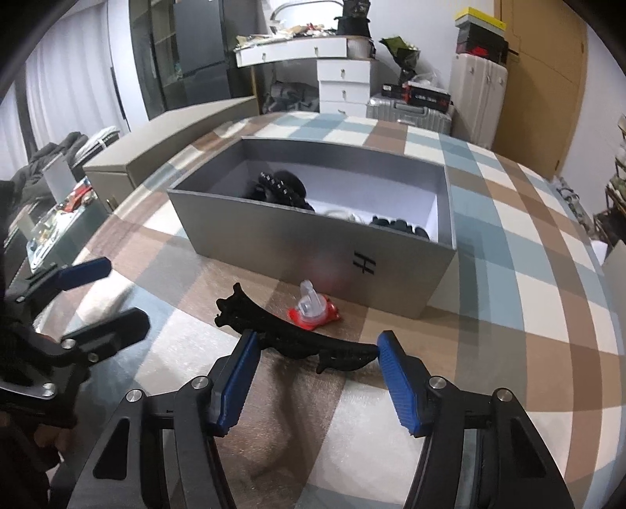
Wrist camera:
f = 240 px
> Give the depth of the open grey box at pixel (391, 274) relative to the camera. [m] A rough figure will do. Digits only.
0.12
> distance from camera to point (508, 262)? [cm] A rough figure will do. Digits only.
18
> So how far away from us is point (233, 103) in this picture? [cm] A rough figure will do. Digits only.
42
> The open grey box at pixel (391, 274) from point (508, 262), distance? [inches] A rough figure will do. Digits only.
6
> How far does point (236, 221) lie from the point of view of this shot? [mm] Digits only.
136
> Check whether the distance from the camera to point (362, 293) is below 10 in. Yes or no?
yes
